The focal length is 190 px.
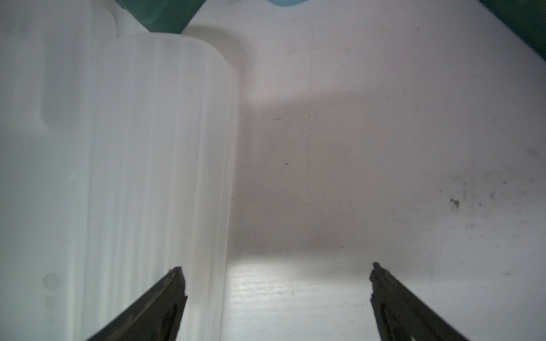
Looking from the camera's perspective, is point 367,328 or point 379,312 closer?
point 379,312

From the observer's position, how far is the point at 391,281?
0.08 metres

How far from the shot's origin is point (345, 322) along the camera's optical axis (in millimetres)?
117

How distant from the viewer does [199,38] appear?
11.6 centimetres

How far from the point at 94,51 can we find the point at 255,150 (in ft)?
0.37

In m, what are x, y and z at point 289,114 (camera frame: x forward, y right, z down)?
(0.115, 0.010, -0.031)

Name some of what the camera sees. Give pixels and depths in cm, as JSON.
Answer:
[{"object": "ribbed frosted pencil case", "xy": [162, 141], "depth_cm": 11.6}]

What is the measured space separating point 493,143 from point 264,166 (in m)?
0.13

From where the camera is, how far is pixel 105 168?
11.7 centimetres

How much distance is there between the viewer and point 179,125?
0.378 ft

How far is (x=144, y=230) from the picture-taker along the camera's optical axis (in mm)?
119

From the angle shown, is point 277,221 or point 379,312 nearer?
point 379,312

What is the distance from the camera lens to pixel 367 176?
11.4 cm

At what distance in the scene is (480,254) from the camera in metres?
0.11

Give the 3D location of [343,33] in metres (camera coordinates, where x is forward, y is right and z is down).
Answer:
(0.112, 0.041, -0.075)

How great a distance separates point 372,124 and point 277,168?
61 millimetres

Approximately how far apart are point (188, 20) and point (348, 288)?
0.18 metres
